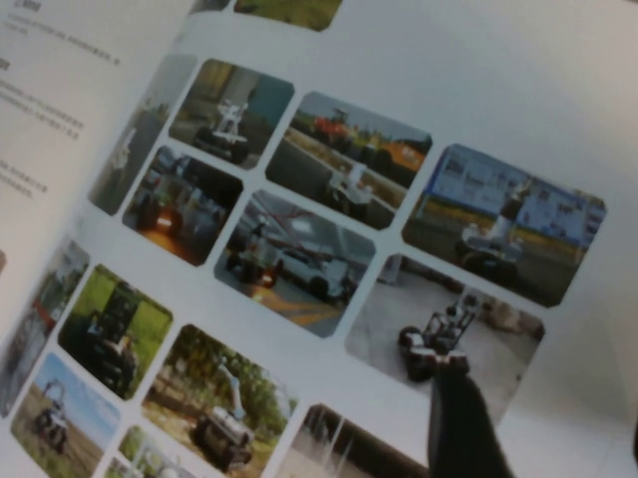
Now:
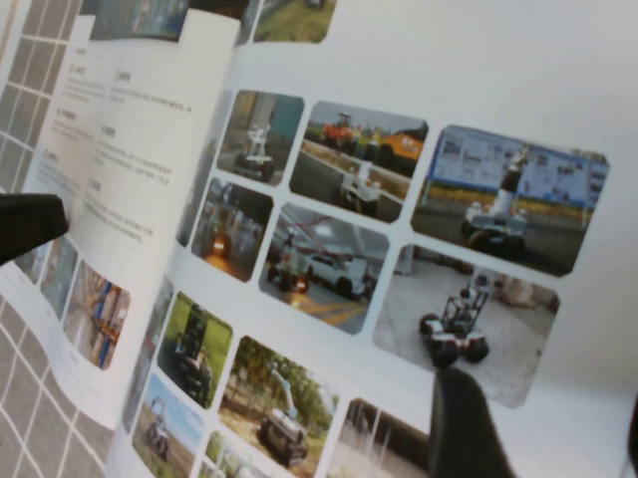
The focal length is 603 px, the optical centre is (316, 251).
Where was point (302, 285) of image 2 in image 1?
[268, 279]
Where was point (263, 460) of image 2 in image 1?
[195, 462]
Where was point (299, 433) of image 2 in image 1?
[244, 436]
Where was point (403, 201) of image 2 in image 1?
[396, 210]
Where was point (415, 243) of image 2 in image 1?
[404, 254]
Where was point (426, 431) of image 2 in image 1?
[394, 444]
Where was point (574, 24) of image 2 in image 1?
[585, 77]
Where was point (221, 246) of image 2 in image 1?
[168, 223]
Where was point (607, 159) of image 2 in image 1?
[605, 205]
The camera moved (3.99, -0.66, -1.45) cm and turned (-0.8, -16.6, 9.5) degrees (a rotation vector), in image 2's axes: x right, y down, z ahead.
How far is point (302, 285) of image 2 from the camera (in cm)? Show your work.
Same point in image 1: (268, 279)
Lens distortion: small
With the camera's turn undone = (268, 279) rotated by (0.8, 16.6, -9.5) degrees = (449, 264)
Disparity in x = 449 - 302 = 147 px
Pixels from centre = 449 - 316 = 133 px
Depth = (focal length * move right - pixels from centre * move ahead) / disparity = (603 * 3.99 - 133 * (-1.45)) / 147 = (2405.97 - (-192.85)) / 147 = 2598.82 / 147 = 17.7 cm
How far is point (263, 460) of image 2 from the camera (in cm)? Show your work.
Same point in image 1: (195, 462)
Lens distortion: small
With the camera's turn undone = (195, 462) rotated by (0.8, 16.6, -9.5) degrees = (406, 453)
Disparity in x = 406 - 263 = 143 px
Pixels from centre = 406 - 316 = 90 px
Depth = (focal length * move right - pixels from centre * move ahead) / disparity = (603 * 3.99 - 90 * (-1.45)) / 143 = (2405.97 - (-130.5)) / 143 = 2536.47 / 143 = 17.7 cm
